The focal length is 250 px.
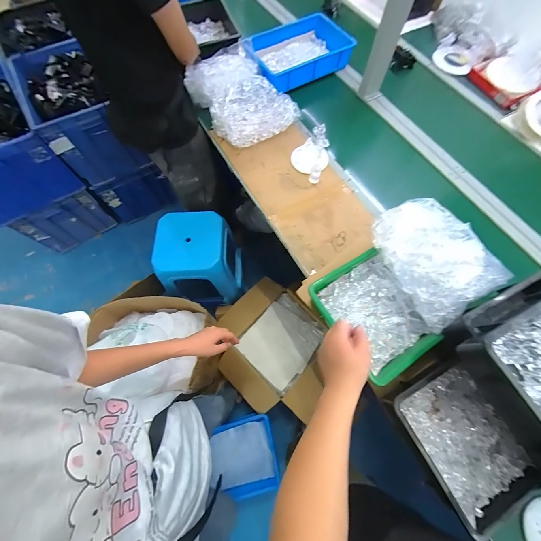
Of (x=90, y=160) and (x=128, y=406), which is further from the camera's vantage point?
(x=90, y=160)

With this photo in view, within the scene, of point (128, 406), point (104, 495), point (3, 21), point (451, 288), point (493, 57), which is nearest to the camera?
point (104, 495)

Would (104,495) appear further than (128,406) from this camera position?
No

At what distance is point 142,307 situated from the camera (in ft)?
3.852

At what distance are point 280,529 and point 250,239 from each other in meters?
1.321

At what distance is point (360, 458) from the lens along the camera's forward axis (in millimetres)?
1292

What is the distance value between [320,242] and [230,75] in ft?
2.391

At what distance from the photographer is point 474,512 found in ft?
1.675

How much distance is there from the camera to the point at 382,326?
0.625 meters

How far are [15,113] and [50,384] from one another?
1604mm

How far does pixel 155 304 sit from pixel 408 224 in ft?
3.516

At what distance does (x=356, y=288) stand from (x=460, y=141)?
1086 mm

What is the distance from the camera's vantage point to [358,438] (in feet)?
4.448

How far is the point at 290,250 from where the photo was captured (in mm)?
799

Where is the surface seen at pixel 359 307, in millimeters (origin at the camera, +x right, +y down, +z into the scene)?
(231, 97, 651)

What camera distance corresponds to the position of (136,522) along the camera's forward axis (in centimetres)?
28.3

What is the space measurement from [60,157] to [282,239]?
1173 millimetres

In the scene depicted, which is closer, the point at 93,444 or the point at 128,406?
the point at 93,444

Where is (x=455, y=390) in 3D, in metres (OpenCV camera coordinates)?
(0.456, 0.296, 0.618)

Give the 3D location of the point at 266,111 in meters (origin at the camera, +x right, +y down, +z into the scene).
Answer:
(-0.016, -0.593, 0.934)

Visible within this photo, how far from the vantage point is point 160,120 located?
87.1 cm

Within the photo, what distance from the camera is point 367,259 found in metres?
0.697

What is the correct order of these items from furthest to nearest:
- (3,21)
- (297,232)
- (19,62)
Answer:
(3,21) > (19,62) > (297,232)
